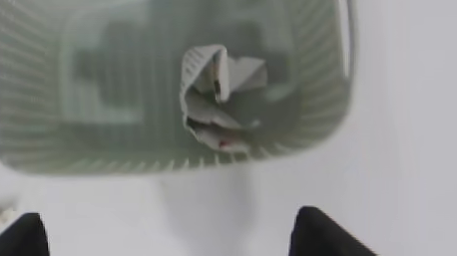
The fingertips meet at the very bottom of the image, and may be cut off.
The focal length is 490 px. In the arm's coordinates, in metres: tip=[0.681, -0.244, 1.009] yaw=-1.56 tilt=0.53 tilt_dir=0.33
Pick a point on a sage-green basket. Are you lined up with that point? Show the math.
Sage-green basket: pixel (94, 9)
Spot straight below the gripper: (222, 204)
Gap right in the picture ≈ -0.091 m
Gap up in the picture ≈ 0.144 m
Picture right, in the arm's axes = (cos(yaw), sin(yaw)) = (cos(-1.56), sin(-1.56)) = (0.011, -1.000)
Picture up, in the arm's axes = (-sin(yaw), cos(yaw)) = (1.000, 0.011)
Move = gap right × picture right + gap up × picture up = -0.091 × (0.011, -1.000) + 0.144 × (1.000, 0.011) = (0.143, 0.093) m
New position = tip + move = (0.681, -0.244) + (0.143, 0.093) = (0.824, -0.151) m
Length of the move = √(0.143² + 0.093²) = 0.171 m
Lined up (within 0.02 m)? 0.171 ≥ 0.02, so no
